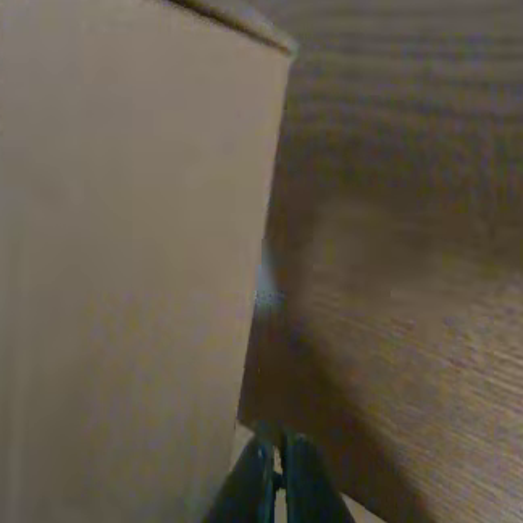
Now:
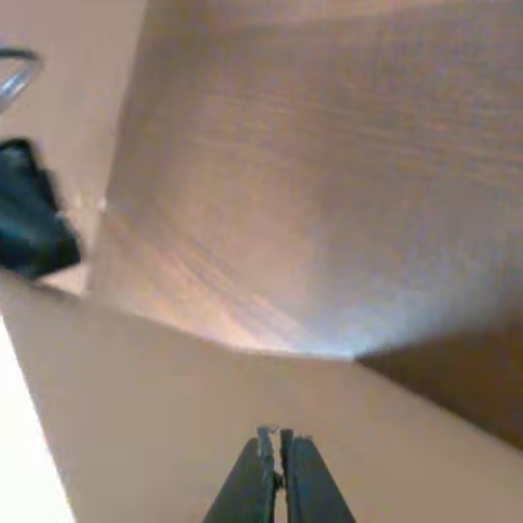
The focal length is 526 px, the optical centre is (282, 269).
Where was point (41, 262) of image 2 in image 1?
moved
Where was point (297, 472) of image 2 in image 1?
on the gripper
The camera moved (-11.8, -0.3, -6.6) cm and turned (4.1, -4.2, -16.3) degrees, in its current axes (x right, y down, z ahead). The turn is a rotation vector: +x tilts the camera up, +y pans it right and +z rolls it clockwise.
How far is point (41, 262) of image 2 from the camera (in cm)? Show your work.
In image 1: it moved, so can't triangulate
Estimated depth: about 24.4 cm
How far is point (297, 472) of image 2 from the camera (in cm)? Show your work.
In image 1: it moves with the camera, so can't triangulate
Estimated depth: about 7.7 cm
